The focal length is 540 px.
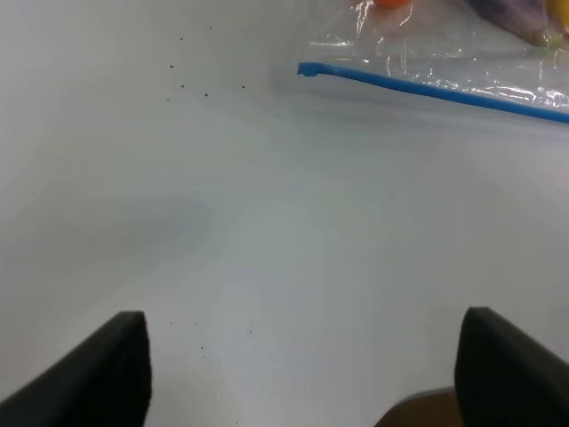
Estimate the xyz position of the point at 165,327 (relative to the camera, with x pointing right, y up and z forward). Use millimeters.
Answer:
(-69, -69, 320)

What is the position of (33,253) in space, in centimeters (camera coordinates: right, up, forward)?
(-14.7, -2.5, 32.1)

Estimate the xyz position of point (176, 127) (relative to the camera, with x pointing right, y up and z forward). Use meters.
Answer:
(-0.068, 0.052, 0.342)

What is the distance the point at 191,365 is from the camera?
1.041 ft

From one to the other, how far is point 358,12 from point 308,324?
0.685 feet

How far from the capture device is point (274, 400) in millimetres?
317

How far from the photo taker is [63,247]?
1.060 feet

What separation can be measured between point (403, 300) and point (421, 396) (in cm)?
5.7

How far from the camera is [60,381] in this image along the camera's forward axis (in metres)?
0.082

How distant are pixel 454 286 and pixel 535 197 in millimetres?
81

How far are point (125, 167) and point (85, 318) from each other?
0.303 feet

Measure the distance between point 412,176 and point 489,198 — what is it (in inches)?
2.03

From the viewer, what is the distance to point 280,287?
0.330 meters

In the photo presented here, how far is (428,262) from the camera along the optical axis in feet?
1.120

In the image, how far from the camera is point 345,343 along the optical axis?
1.075ft

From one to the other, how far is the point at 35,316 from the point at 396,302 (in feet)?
0.703

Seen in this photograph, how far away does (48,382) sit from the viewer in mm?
82

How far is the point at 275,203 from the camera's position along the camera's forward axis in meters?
0.339
